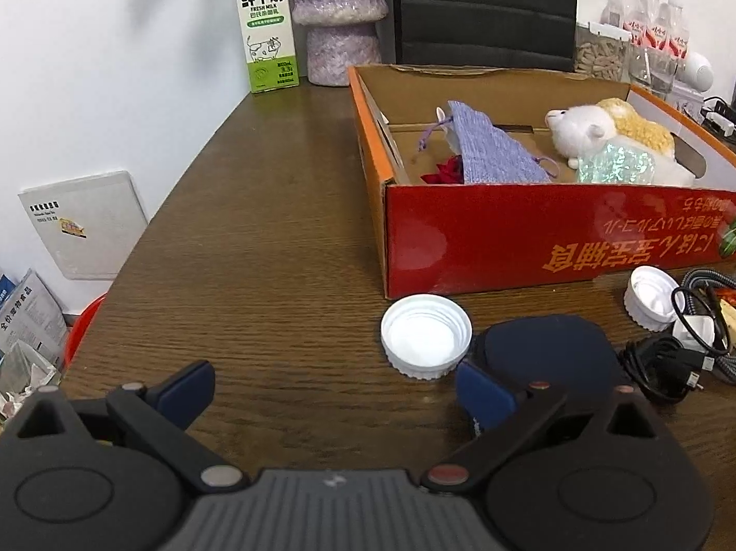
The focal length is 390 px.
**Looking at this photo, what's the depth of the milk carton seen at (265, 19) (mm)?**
The milk carton seen at (265, 19) sits about 456 mm away.

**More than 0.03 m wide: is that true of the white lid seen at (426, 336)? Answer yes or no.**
yes

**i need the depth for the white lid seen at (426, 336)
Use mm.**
Roughly 166 mm from the viewpoint.

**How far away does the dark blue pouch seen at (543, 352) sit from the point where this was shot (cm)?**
That's 14 cm.

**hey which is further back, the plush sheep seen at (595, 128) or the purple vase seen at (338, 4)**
The purple vase, it's more distant.

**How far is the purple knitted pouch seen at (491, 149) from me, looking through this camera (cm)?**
Depth: 24 cm.

